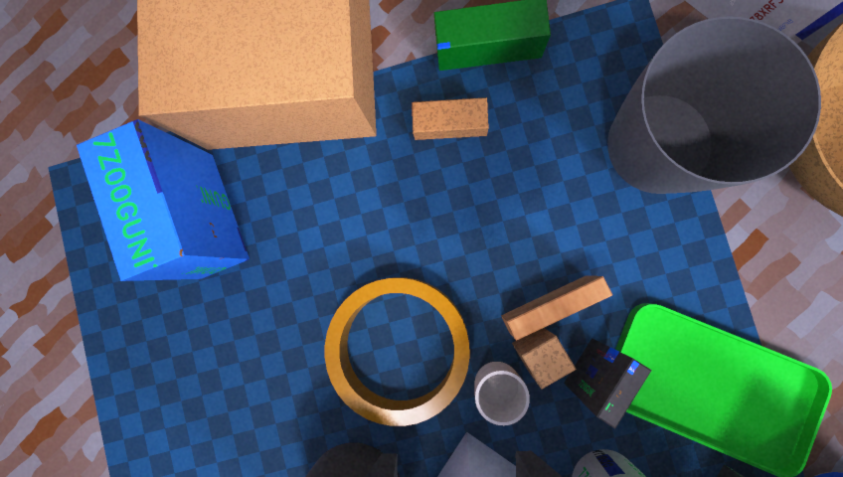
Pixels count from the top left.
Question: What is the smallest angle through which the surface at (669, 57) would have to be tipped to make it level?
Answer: ~85 deg

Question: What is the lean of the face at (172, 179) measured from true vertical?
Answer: ~0 deg

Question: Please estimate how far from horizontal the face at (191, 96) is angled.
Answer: ~0 deg

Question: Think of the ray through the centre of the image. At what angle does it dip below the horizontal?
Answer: ~84 deg

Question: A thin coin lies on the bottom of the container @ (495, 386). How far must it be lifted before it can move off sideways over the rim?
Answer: ~3.2 cm

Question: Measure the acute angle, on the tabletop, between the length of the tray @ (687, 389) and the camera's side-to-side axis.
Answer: ~22 deg

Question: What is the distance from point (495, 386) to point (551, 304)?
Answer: ~7.5 cm

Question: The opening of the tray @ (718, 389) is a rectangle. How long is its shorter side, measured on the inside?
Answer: ~7.0 cm

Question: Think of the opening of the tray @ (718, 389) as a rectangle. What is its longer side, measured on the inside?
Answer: ~12.6 cm

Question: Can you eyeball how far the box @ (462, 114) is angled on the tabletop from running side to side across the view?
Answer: ~2 deg

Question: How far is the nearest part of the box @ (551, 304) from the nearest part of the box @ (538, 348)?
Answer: ~0.5 cm

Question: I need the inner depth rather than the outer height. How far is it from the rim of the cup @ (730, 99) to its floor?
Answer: ~8.4 cm

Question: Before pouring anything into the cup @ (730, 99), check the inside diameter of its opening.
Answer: ~8.6 cm

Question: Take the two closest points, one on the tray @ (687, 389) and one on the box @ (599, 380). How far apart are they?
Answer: ~0.6 cm

